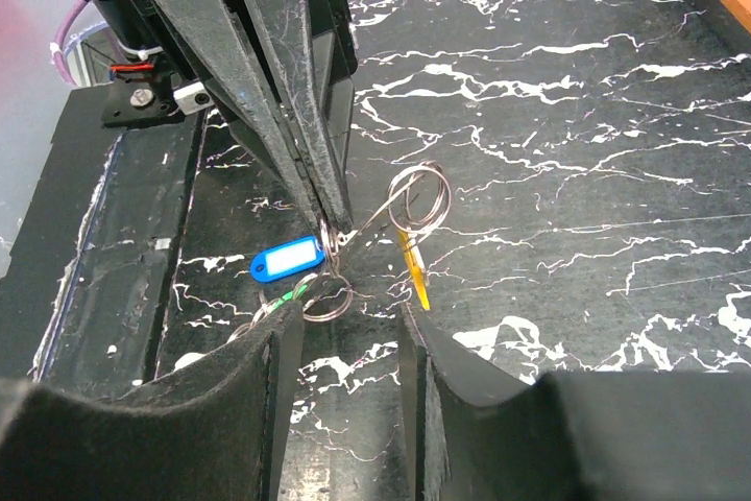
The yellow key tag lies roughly 116 mm from the fingertips.
